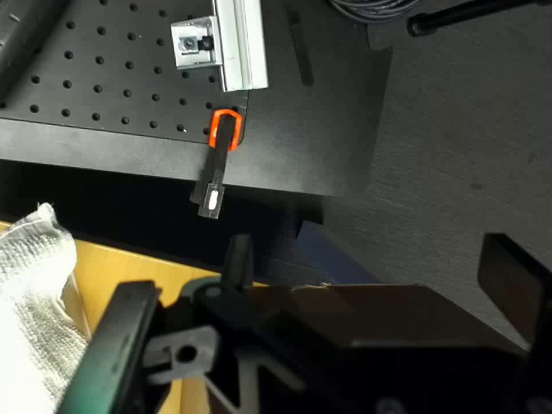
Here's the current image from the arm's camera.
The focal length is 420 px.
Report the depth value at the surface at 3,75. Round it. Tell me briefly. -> 0.4 m.
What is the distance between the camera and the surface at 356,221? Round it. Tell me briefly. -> Around 1.5 m.
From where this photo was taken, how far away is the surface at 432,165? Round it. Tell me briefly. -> About 1.6 m.
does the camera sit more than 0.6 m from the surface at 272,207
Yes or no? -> Yes
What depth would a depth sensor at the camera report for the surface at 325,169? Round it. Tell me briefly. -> About 0.5 m from the camera.
